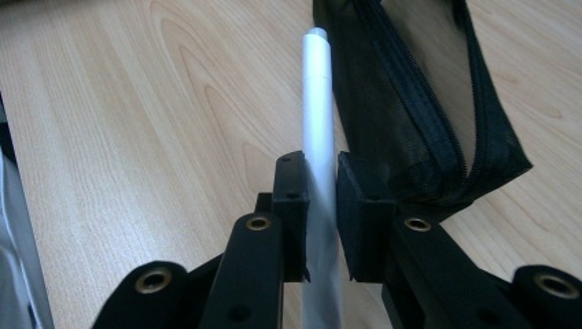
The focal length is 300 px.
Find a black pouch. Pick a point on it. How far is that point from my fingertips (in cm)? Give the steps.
Where the fingertips would meet: at (314, 181), depth ≈ 11.2 cm
Black pouch: at (424, 122), depth ≈ 12.7 cm
Ahead = object depth - fingertip depth = 12.7 - 11.2 = 1.5 cm
Right of the fingertips ≈ 4.9 cm
Down from the fingertips ≈ -2.4 cm
Total distance = sqrt(ahead^2 + right^2 + down^2) = sqrt(1.5^2 + 4.9^2 + (-2.4)^2) = 5.7 cm
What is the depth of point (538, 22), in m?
0.293
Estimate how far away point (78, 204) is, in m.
0.171
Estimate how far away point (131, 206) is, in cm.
17.2
